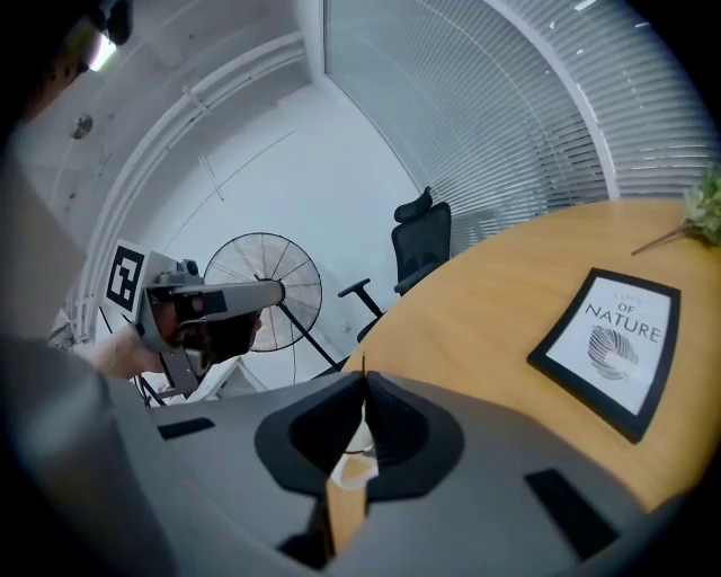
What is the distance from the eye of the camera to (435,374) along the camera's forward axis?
22.0cm

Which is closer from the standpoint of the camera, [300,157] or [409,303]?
[409,303]

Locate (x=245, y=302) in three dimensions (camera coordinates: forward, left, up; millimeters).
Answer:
(131, 103, -12)

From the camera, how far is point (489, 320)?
0.769 ft

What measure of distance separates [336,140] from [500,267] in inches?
58.76

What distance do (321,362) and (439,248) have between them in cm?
141.3

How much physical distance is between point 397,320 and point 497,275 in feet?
0.83

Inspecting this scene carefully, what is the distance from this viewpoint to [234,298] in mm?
127

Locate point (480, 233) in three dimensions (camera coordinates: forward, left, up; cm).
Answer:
(85.6, -68.7, 32.3)

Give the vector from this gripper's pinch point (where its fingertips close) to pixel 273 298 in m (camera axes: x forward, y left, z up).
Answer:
(0.038, 0.075, 0.045)

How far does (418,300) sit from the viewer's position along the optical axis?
0.43 meters

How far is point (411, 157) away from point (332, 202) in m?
0.65

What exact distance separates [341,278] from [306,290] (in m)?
0.37

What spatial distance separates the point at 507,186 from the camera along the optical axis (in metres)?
0.52

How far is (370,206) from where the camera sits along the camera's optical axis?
4.089ft

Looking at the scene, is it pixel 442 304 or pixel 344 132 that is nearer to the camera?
pixel 442 304

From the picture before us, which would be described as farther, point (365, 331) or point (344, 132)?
point (344, 132)

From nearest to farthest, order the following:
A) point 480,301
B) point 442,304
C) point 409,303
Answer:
point 480,301, point 442,304, point 409,303

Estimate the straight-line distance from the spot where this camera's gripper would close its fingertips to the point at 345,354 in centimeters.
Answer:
157.7

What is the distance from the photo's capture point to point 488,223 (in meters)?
0.76

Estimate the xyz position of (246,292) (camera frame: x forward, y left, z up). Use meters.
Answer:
(0.131, 0.102, -0.003)

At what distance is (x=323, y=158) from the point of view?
44.98 inches

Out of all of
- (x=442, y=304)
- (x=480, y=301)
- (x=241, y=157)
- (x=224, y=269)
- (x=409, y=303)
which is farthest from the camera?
(x=241, y=157)

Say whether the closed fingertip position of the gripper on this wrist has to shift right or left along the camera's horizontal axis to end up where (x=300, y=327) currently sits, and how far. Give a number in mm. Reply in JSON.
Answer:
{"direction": "left", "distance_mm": 428}

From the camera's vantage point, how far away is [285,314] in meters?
1.10

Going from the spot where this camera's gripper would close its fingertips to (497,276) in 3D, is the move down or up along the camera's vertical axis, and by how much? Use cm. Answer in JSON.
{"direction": "up", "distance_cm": 7.9}

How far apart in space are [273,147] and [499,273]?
5.750ft
